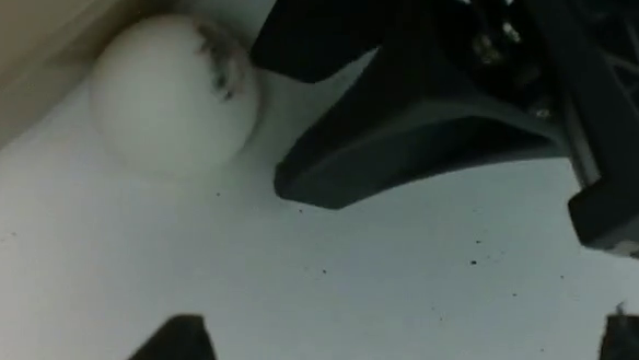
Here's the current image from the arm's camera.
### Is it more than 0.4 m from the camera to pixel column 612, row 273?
no

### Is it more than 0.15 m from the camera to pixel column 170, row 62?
yes

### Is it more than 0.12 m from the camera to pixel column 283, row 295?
yes

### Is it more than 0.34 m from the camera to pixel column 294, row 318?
no

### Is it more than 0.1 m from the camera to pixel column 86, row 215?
yes

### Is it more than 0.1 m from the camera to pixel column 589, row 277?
yes

